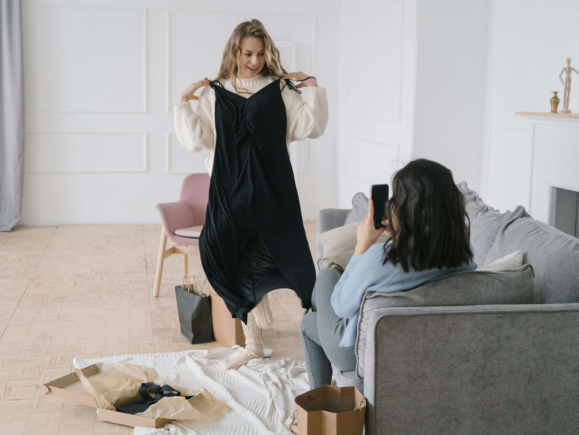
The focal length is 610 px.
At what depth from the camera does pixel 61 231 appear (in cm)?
529

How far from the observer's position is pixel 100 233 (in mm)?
5230

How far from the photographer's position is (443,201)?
1.49 metres

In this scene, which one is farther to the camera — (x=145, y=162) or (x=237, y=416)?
(x=145, y=162)

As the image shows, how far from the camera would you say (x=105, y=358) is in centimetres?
262

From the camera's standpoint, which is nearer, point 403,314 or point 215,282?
point 403,314

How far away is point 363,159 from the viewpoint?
5.24 metres

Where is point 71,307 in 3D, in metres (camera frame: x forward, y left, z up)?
(3.36, 1.19, -0.49)

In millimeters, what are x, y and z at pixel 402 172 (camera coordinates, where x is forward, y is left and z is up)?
(1521, -280, 112)

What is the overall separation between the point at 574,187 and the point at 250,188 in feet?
5.21

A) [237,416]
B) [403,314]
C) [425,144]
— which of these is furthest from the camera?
[425,144]

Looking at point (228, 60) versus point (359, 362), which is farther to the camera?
point (228, 60)

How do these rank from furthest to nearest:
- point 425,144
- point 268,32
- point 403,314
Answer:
1. point 268,32
2. point 425,144
3. point 403,314

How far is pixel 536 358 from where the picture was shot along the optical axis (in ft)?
4.98

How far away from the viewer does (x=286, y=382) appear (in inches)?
96.9

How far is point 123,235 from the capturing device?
5.19m

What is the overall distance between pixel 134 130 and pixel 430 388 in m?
4.57

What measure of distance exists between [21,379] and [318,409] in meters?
1.40

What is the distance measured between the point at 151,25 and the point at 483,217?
4000 mm

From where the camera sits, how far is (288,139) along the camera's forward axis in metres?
2.59

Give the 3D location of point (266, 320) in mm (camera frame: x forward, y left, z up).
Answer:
(2649, 99, -441)

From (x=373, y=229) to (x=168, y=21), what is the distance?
4340 millimetres

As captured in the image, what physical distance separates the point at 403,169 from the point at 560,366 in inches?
24.5
